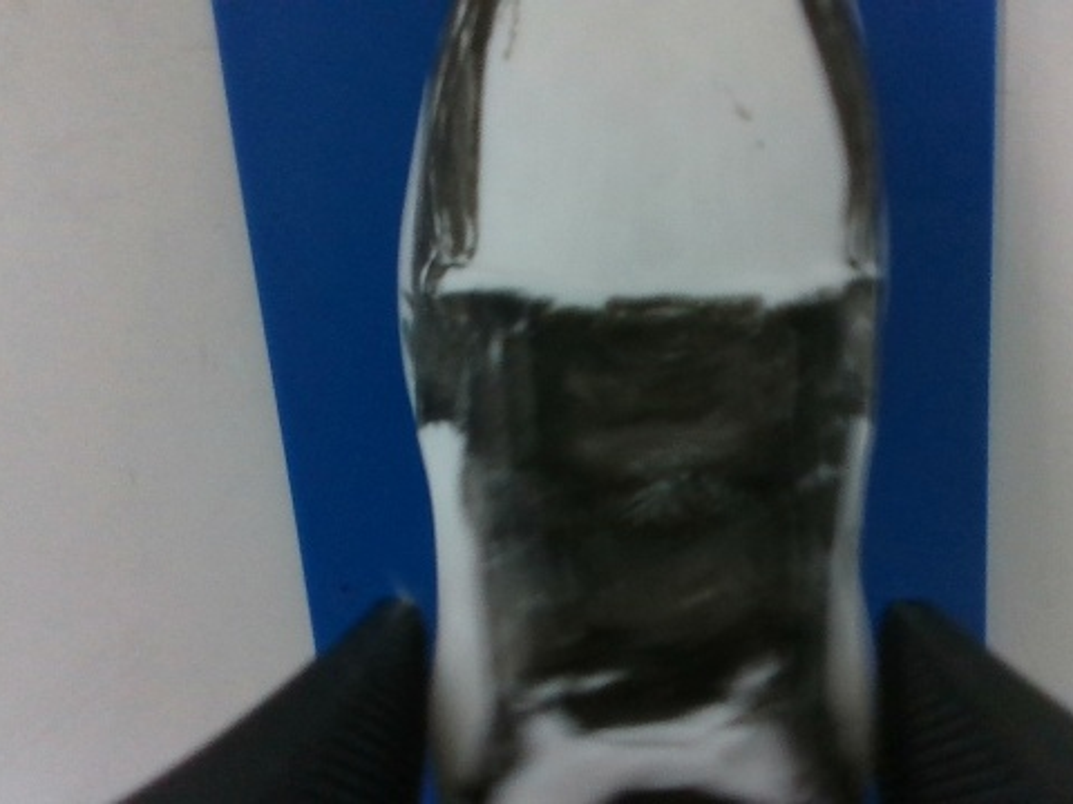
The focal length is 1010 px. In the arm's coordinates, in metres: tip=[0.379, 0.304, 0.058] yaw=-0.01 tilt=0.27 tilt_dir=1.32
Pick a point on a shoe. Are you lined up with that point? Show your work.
Shoe: pixel (644, 336)
Spot straight below the gripper: (646, 679)
Offset right in the image ~ -0.003 m
Offset up in the image ~ 0.041 m
Image right, in the arm's axes = (cos(yaw), sin(yaw)) = (cos(-0.01), sin(-0.01)) = (1.000, -0.010)
Image up, in the arm's axes = (-sin(yaw), cos(yaw)) = (0.010, 1.000)
Move = offset right * image right + offset up * image up = -0.003 * (1.000, -0.010) + 0.041 * (0.010, 1.000) = (-0.003, 0.041) m
New position = tip + move = (0.379, 0.304) + (-0.003, 0.041) = (0.376, 0.345) m
Length of the move = sqrt((-0.003)**2 + 0.041**2) = 0.041 m
Lined up (within 0.02 m)? 0.041 >= 0.02, so no
